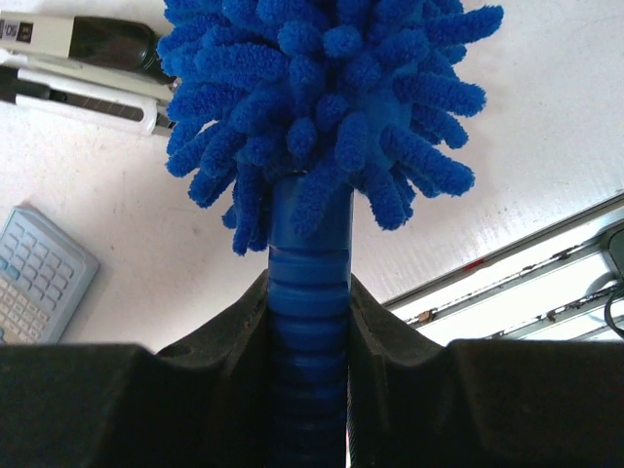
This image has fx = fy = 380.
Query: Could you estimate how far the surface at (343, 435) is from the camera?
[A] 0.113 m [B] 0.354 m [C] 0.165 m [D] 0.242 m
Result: A
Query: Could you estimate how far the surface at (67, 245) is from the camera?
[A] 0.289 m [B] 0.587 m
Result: A
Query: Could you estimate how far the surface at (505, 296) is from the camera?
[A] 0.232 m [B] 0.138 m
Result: A
